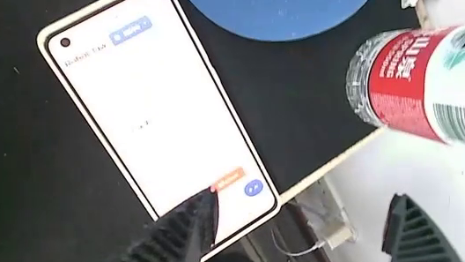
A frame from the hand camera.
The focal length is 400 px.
Q: Measure the width of the phone at (151, 92) from the image. Reply in plain English.
A: It measures about 7.8 centimetres.
Q: What is the true length of the phone at (151, 92), not its size in pixels? Reply in plain English.
A: 16.1 centimetres, roughly.
Q: How far from the camera would you say the phone at (151, 92) is? Reply in plain English.
A: It's about 23.2 centimetres away.
